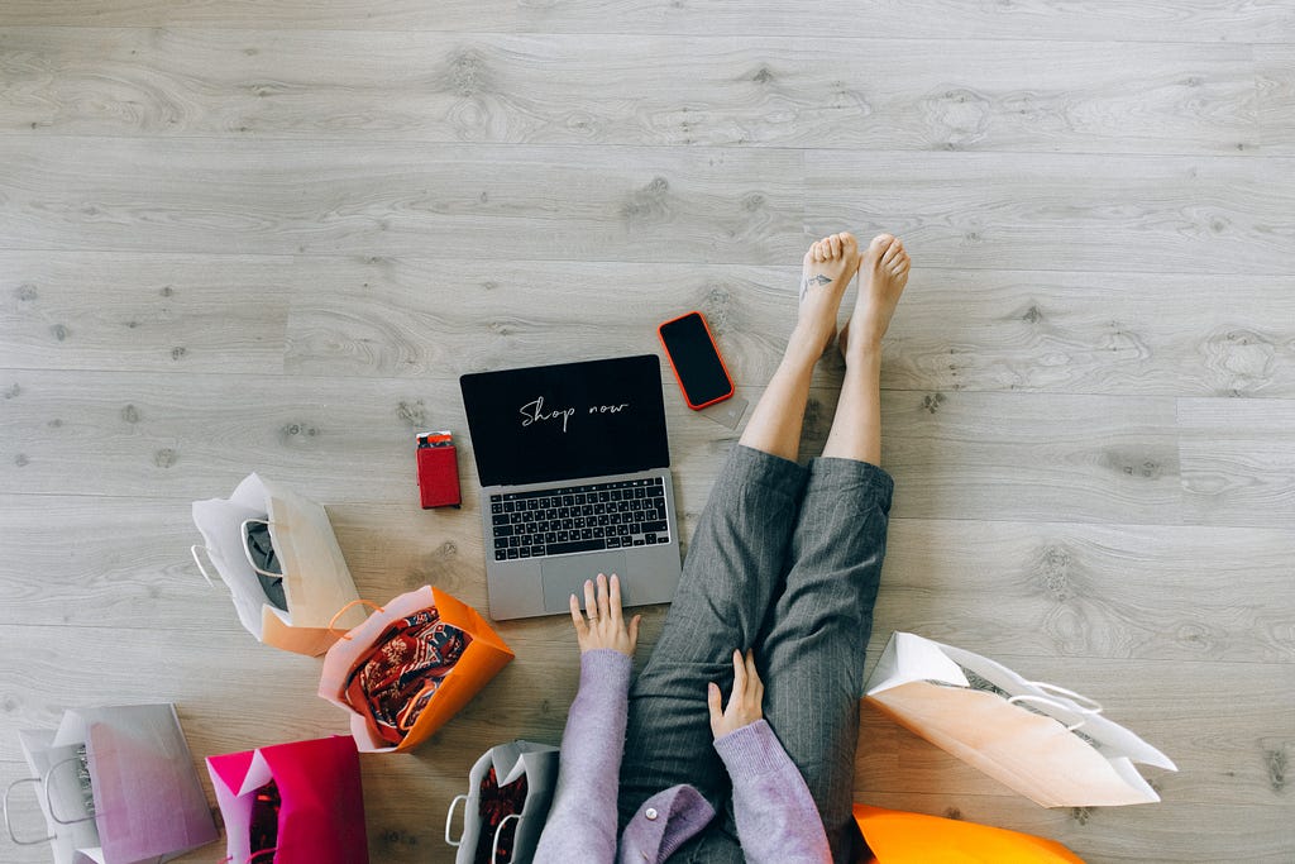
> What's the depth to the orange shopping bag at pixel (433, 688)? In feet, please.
4.9 ft.
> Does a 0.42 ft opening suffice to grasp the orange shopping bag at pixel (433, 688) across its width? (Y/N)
N.
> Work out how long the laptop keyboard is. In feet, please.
0.9 ft.
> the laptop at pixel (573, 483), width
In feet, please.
1.0 ft.
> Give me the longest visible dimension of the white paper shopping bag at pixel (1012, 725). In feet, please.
1.4 ft.
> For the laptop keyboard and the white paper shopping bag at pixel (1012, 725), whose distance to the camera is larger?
The laptop keyboard.
